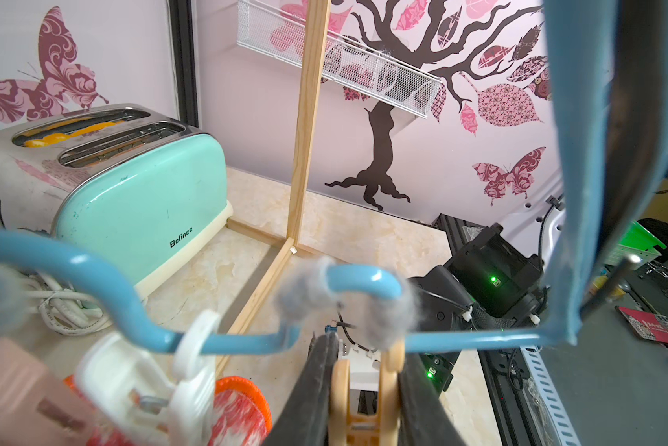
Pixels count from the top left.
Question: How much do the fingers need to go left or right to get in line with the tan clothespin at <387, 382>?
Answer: right by 8 mm

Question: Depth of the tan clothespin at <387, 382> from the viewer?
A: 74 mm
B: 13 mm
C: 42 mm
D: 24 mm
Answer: A: 74 mm

